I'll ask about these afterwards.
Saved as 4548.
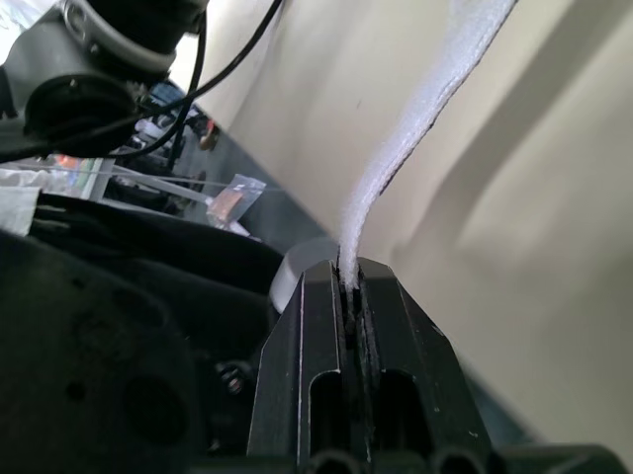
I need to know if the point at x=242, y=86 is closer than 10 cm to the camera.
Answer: No.
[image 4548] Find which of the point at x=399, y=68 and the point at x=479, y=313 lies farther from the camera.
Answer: point at x=399, y=68
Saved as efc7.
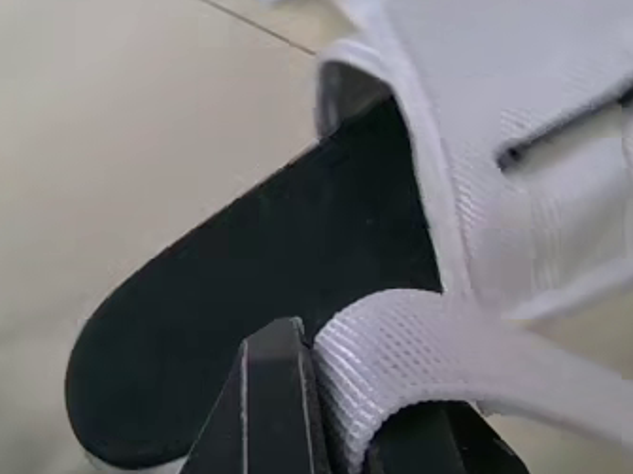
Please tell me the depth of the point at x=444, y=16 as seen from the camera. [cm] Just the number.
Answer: 20.1
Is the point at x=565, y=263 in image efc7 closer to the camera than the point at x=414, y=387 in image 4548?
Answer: No.
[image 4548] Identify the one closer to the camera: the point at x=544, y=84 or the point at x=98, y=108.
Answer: point at x=544, y=84
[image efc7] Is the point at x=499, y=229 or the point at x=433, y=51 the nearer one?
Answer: point at x=499, y=229
